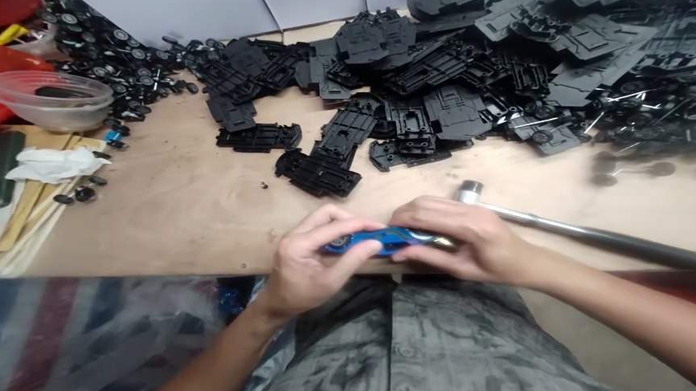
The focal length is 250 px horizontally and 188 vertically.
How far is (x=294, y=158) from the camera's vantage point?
330mm

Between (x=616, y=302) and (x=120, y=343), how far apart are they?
146.5 cm

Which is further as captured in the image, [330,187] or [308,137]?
[308,137]

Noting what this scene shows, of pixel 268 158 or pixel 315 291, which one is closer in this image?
pixel 315 291

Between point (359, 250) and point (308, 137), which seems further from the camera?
point (308, 137)

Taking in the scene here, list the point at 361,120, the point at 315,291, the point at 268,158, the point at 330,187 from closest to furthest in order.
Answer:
1. the point at 315,291
2. the point at 330,187
3. the point at 361,120
4. the point at 268,158

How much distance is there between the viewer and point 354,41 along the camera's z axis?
316 millimetres

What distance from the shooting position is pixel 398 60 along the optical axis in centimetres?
29.4

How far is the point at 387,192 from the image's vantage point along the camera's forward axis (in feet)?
1.00

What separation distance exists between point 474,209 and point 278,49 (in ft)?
1.43

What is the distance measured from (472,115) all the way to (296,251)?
0.858ft

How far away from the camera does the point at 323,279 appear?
21.4 cm

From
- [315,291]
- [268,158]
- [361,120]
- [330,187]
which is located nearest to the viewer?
[315,291]

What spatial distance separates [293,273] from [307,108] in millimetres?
295

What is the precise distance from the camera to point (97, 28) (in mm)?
405

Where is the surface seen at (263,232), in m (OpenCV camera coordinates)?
(-0.105, 0.061, 0.323)

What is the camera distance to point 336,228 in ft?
0.73

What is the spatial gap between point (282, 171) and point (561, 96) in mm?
350

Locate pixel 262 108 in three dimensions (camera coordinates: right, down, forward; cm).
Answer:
(-12.9, -17.5, 37.1)

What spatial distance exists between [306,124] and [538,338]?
0.45 m

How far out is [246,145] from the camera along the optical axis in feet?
1.17

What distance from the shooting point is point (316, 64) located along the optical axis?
325 millimetres

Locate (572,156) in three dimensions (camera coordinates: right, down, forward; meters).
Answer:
(0.264, -0.061, 0.278)
